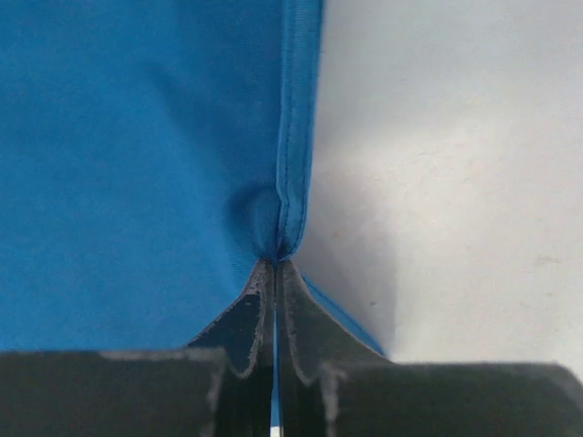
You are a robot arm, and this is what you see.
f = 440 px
What distance is the spot at pixel (164, 337) from the camera at? It's 22.1 centimetres away.
Of the two, the spot at pixel (364, 267) and the spot at pixel (88, 127), which is closest to the camera? The spot at pixel (88, 127) is closer.
Find which of the spot at pixel (546, 319) and the spot at pixel (150, 118) lies farther from the camera. I think the spot at pixel (546, 319).
Please estimate how far the spot at pixel (527, 235) lies from the spot at pixel (364, 267). Approximately 7.3 centimetres.
Could you estimate how far the spot at pixel (135, 128) is from the camera? About 16.9 centimetres.
please estimate depth for the spot at pixel (527, 235) Roughly 19.4 centimetres from the viewpoint.
In three-dimensional space, how far apart are the spot at pixel (150, 118) and the spot at pixel (546, 319)? About 20.8 centimetres, straight-line.
